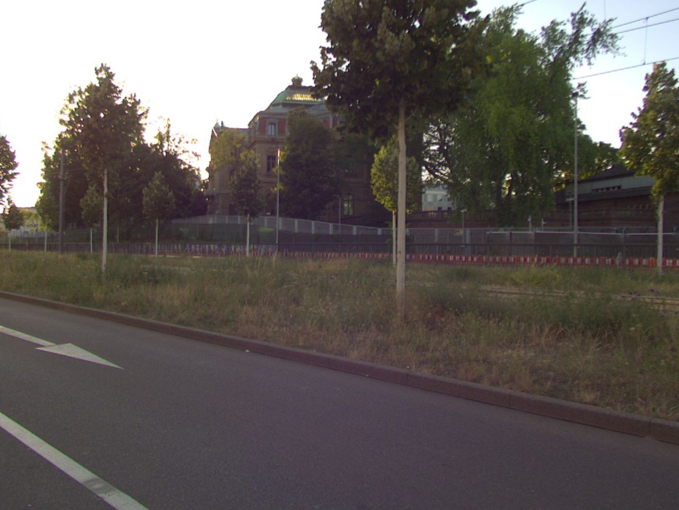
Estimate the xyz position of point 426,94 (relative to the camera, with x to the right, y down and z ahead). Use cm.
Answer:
(126, -229, 833)

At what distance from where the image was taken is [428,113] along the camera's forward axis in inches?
321

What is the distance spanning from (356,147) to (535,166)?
2554 centimetres

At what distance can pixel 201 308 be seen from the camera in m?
9.65

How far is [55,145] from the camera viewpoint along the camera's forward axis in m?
71.1

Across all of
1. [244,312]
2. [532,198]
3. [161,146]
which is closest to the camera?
[244,312]

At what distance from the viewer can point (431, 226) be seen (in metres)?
61.9

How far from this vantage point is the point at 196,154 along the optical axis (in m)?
67.6

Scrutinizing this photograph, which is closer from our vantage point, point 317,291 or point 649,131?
point 317,291

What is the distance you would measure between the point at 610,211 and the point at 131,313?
5522cm

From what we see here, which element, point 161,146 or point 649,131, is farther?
point 161,146

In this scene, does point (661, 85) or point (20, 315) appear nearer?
point (20, 315)

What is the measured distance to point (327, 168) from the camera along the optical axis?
6125cm

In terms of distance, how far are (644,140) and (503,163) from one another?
122 ft

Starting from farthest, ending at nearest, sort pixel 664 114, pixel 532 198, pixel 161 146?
pixel 161 146 > pixel 532 198 > pixel 664 114

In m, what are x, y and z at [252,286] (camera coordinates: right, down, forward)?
(-1.93, 0.68, 12.14)

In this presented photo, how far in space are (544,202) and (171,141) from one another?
145 ft

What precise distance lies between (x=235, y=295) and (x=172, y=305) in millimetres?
1221

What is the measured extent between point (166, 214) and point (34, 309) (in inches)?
1093

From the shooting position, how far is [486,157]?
1938 inches

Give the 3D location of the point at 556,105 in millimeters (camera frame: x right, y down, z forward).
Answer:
(18037, -12323, 49281)

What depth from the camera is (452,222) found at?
52.3 m

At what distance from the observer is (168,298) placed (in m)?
10.8
